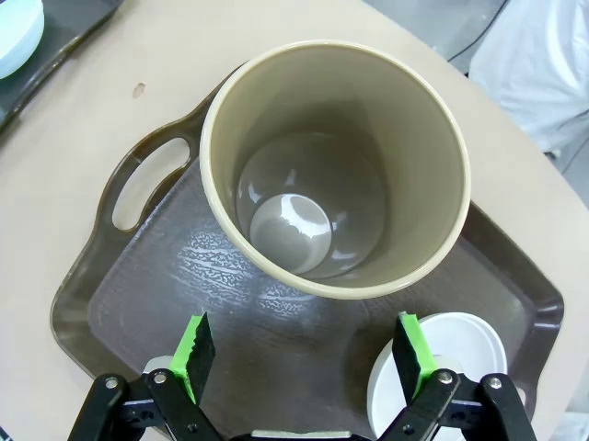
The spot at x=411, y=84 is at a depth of 10.8 cm.
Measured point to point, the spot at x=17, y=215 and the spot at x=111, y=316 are 13.7 cm apart.
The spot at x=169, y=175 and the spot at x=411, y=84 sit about 20.1 cm from each other.
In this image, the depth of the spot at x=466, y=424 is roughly 8.5 cm.
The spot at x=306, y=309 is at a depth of 24.7 cm.
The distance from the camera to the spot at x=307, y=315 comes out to 24.6 cm.
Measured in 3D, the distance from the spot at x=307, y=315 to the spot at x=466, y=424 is 16.7 cm.
